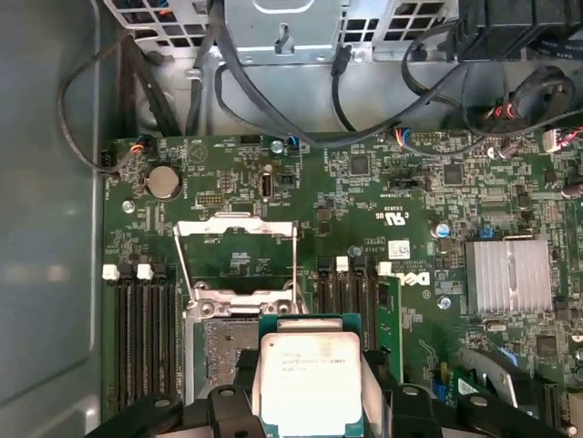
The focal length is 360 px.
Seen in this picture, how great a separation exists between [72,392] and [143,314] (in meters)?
0.053

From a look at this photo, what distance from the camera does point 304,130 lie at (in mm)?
241

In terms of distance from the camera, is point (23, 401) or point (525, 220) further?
point (525, 220)

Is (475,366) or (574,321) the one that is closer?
(475,366)

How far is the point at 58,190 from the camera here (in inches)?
7.49

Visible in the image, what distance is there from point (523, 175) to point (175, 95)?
0.235 metres

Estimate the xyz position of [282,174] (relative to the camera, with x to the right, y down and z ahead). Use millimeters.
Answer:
(-4, -29, 221)

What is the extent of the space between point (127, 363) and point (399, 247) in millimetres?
181

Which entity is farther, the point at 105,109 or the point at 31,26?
the point at 105,109

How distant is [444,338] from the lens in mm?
219

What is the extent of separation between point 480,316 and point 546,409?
0.197ft

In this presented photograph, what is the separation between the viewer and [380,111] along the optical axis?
243 millimetres

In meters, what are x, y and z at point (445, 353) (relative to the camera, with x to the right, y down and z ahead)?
(0.095, 0.079, 0.218)

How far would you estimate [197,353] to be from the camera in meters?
0.220

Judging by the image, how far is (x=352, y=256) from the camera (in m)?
0.218

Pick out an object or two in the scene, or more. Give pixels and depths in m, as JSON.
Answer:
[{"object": "motherboard", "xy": [401, 174], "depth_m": 0.226}, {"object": "cpu cover", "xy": [235, 225], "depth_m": 0.224}, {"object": "small white sticker", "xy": [398, 247], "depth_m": 0.223}]

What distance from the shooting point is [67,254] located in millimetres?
197

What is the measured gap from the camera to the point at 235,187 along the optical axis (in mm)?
227
